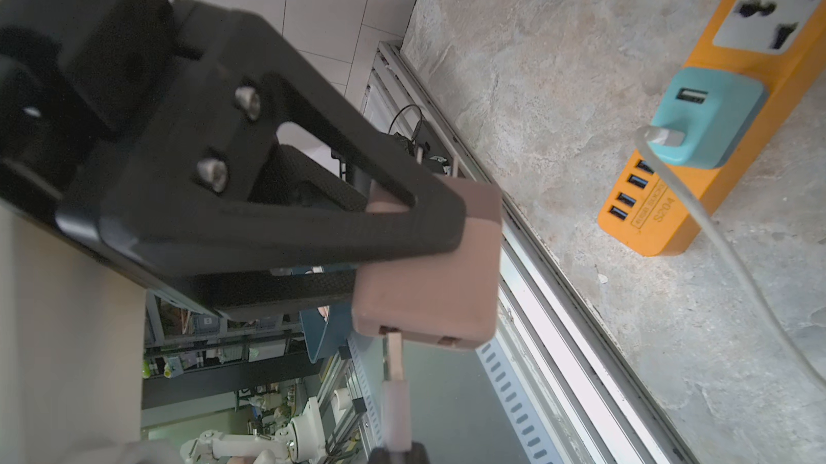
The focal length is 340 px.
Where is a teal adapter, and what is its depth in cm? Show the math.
Position in the image: (705, 119)
Endpoints: (663, 97), (742, 136)
Size in pixels = sqrt((742 - 663)^2 + (136 - 97)^2) = 88 px
Physical size: about 4.6 cm
Depth = focal length * physical size / size in pixels = 340 * 4.6 / 88 = 17.8 cm
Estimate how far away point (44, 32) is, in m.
0.066
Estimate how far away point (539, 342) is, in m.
0.345
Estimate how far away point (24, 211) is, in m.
0.073
